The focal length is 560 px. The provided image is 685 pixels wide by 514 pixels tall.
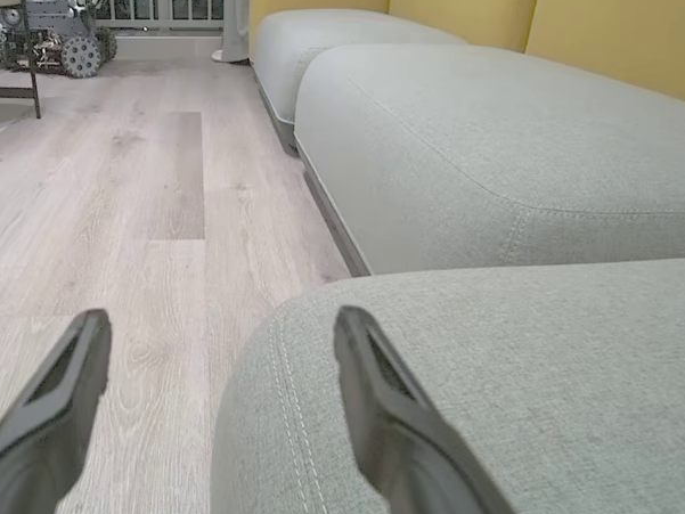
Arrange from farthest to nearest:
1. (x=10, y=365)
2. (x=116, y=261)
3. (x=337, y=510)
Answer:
(x=116, y=261), (x=10, y=365), (x=337, y=510)

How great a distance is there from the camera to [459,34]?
191.4 centimetres

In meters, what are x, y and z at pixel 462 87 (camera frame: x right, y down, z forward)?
(0.196, -0.286, 1.011)

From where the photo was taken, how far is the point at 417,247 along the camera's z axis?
74.4 cm

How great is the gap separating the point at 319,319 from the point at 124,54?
334.4 centimetres

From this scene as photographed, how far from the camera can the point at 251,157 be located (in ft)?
5.648

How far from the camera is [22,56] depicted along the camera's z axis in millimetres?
2790

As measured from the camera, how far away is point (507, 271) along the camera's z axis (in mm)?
442

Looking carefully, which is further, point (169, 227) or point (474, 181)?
point (169, 227)

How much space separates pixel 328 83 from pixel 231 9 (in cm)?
219.3

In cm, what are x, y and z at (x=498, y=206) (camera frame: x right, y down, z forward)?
(15.9, -5.3, 64.2)

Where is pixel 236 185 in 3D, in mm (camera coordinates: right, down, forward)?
(-283, -192, 1517)

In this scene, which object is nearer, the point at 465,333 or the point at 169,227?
the point at 465,333

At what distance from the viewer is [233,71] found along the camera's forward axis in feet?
9.693

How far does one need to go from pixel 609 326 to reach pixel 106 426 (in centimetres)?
60.5

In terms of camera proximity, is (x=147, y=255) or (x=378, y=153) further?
(x=147, y=255)

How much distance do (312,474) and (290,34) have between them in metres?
1.791

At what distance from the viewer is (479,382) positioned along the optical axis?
31.5 cm

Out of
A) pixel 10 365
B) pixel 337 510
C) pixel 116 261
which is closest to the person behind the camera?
pixel 337 510

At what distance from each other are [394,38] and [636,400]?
150.4 centimetres

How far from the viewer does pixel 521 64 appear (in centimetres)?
126.1

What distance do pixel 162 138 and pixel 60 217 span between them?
691 millimetres

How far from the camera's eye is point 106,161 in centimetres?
161.3
